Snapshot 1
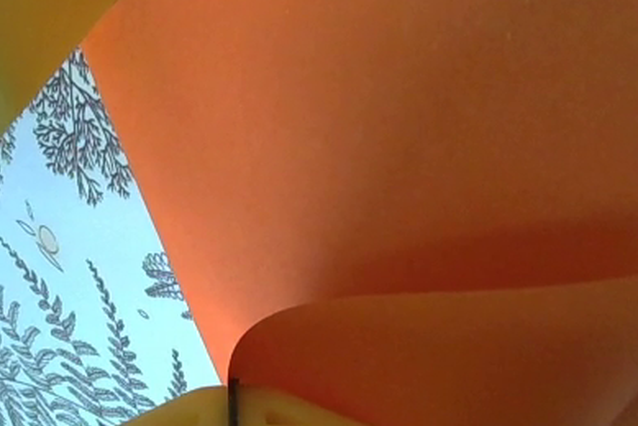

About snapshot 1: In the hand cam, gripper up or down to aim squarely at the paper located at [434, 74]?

up

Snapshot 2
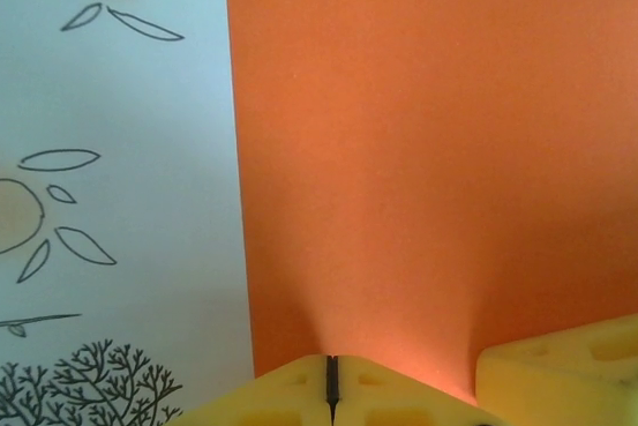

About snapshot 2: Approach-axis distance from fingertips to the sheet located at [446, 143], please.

1.1 inches

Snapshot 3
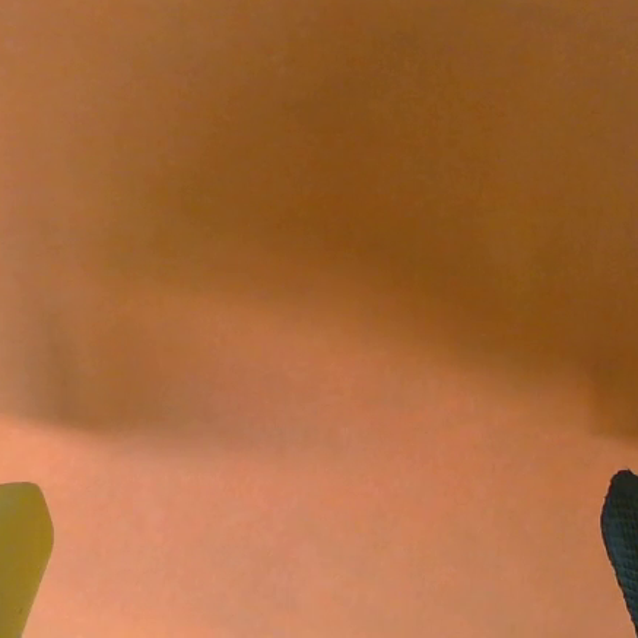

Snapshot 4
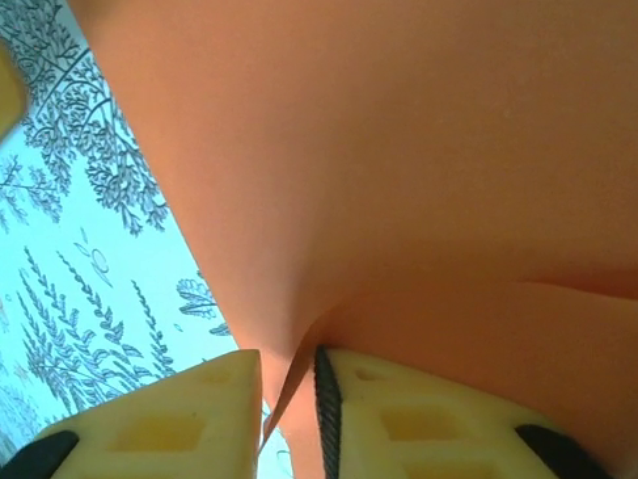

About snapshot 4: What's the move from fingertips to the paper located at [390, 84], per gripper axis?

right 0.5 inches, up 2.1 inches, back 0.2 inches

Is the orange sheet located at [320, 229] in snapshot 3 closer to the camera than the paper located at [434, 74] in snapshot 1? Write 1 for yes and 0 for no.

0

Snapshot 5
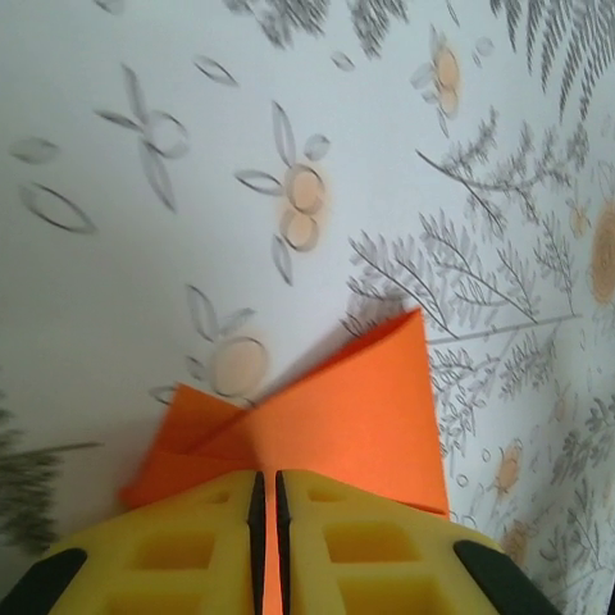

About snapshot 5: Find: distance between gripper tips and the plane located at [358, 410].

1.2 inches

